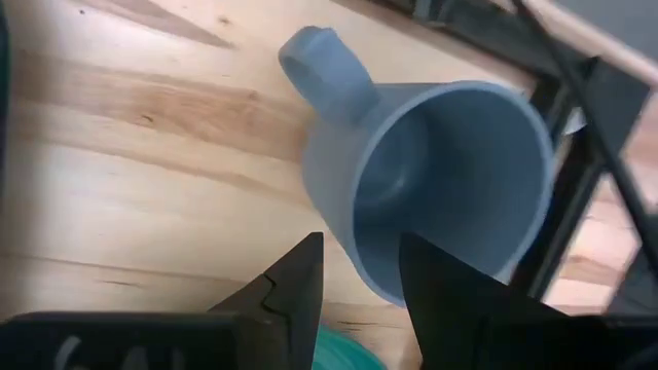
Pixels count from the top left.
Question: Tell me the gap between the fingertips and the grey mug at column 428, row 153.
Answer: Around 3.1 inches, I'd say.

